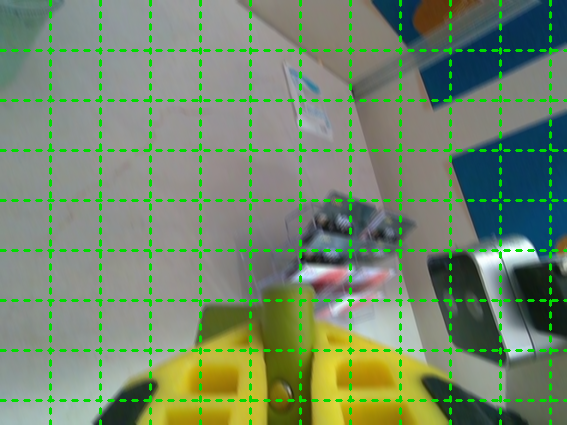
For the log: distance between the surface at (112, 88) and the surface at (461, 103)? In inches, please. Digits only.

25.4

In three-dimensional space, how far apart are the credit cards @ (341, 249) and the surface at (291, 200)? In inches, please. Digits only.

4.9

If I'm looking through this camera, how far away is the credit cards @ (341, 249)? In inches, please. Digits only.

13.3

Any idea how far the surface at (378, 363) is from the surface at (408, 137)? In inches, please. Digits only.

29.3

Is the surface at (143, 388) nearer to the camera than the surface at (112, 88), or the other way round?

surface at (143, 388)

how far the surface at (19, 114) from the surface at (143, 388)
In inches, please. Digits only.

9.9

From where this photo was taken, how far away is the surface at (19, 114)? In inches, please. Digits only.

9.2

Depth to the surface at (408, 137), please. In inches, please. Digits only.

29.3

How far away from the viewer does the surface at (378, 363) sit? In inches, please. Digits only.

2.8

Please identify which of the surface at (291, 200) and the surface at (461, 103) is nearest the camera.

surface at (291, 200)

